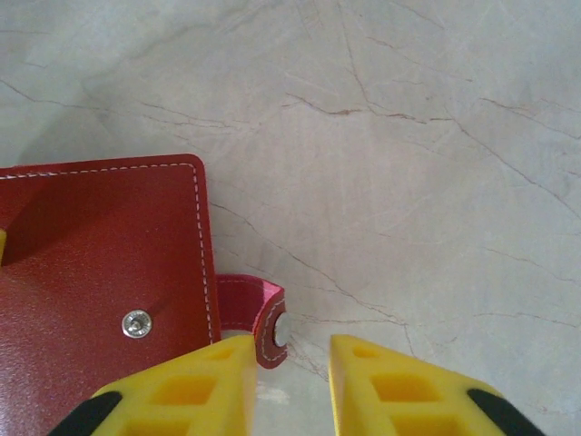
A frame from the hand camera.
distance from camera to the point at 363,348? Roughly is fine.
The point at 363,348 sits about 8 cm away.
Need depth of the point at 81,240 from the camera. Roughly is fine.
Looks like 11 cm.
The point at 192,98 and the point at 132,377: which one is nearer to the camera?
That would be the point at 132,377.
What's the depth to the point at 255,145? Roughly is fine.
It's roughly 14 cm from the lens.
Give the depth of the point at 249,220 relative to the camera. Roughly is fine.
The point at 249,220 sits about 14 cm away.
What's the distance from my viewpoint to the point at 436,42? Roughly is fine.
Depth: 14 cm.
Distance from the point at 255,145 to the point at 132,377? Roughly is fine.
Close to 9 cm.
